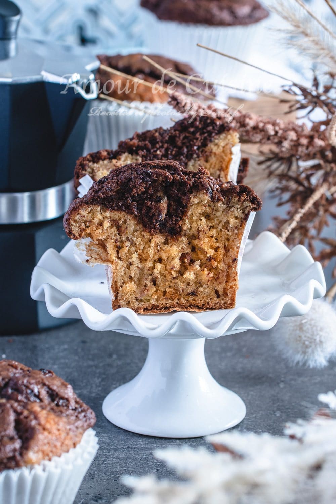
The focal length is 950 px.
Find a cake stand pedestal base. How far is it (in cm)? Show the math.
Pixel: (174, 394)
Opposite edges: (108, 395), (237, 395)
Apparent span = 237 - 108 = 129 px
Real span ~ 5.9 cm
Depth = focal length * real span / apparent span = 950 * 5.9 / 129 = 43.4 cm
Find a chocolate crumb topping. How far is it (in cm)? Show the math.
Pixel: (158, 194)
Opposite edges: (71, 203), (251, 189)
Apparent span = sqrt((251 - 71)**2 + (203 - 189)**2) = 181 px
Real span ~ 7.6 cm
Depth = focal length * real span / apparent span = 950 * 7.6 / 181 = 39.9 cm
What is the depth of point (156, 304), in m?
0.417
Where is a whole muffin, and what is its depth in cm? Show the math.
Pixel: (145, 74)
Opposite edges: (96, 74), (213, 91)
Apparent span = sqrt((213 - 96)**2 + (91 - 74)**2) = 118 px
Real span ~ 7.8 cm
Depth = focal length * real span / apparent span = 950 * 7.8 / 118 = 62.8 cm
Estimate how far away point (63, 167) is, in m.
0.511
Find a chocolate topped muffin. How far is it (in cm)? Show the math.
Pixel: (164, 236)
Opposite edges: (68, 210), (239, 256)
Apparent span = sqrt((239 - 68)**2 + (256 - 210)**2) = 177 px
Real span ~ 7.5 cm
Depth = focal length * real span / apparent span = 950 * 7.5 / 177 = 40.3 cm
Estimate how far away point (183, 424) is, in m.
0.428
